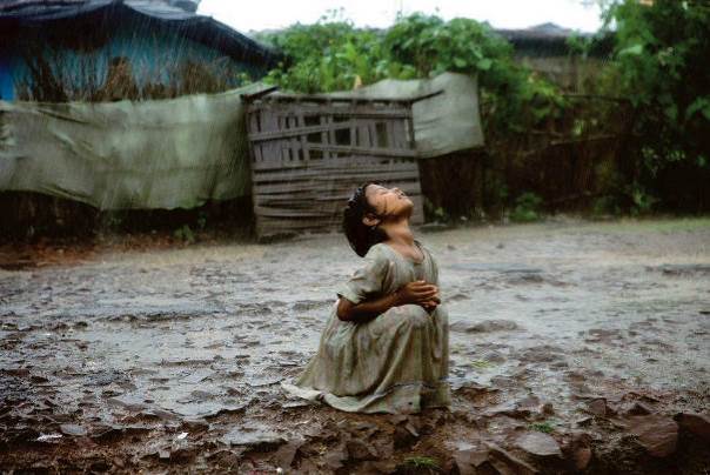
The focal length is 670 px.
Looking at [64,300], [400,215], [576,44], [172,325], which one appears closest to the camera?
[400,215]

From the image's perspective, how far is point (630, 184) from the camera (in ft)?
32.9

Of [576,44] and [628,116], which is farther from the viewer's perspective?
[576,44]

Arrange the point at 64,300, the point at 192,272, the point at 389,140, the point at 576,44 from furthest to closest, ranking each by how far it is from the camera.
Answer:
the point at 576,44 > the point at 389,140 > the point at 192,272 > the point at 64,300

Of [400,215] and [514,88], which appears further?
[514,88]

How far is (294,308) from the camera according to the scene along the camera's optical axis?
4410 mm

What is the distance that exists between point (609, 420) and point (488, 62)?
7.21 m

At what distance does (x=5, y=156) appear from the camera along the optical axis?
741cm

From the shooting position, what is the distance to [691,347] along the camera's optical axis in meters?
3.31

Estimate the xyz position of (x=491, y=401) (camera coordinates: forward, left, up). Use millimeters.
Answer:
(2656, -540, -646)

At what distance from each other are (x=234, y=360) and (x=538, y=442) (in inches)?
60.6

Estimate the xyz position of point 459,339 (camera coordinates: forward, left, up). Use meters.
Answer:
(3.59, -0.55, -0.54)

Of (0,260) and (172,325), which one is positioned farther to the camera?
(0,260)

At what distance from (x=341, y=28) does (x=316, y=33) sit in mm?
508

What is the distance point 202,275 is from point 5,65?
29.8 feet

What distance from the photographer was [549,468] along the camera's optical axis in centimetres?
221

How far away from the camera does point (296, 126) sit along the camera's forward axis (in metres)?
8.19

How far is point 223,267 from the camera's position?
21.0 feet

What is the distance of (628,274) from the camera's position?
18.0 ft

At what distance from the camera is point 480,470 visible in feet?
7.07

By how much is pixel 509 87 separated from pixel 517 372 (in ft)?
23.3

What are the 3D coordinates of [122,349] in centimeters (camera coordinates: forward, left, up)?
(349, 120, -58)

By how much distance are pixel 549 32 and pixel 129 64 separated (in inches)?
484
